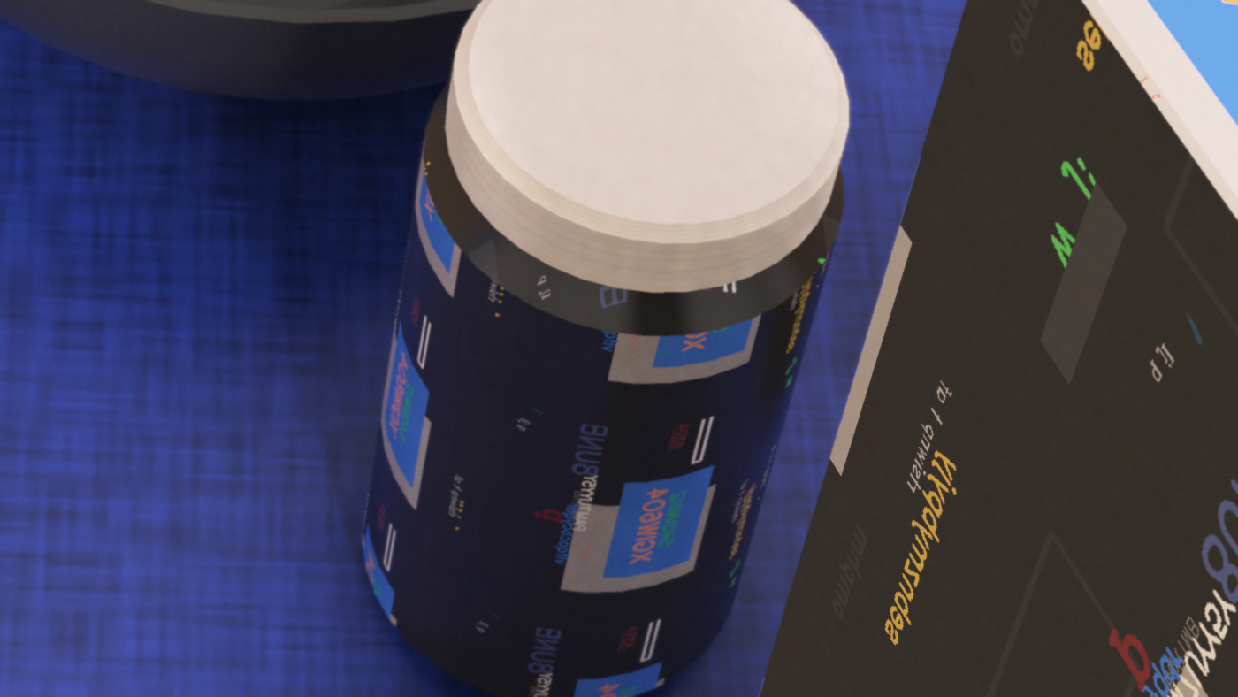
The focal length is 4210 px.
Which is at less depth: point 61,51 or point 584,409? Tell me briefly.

Closer: point 584,409

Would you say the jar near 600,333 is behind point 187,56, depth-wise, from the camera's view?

no

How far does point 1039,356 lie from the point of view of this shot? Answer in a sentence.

Point 1039,356 sits about 422 mm away.

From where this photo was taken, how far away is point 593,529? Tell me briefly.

Looks like 647 mm.

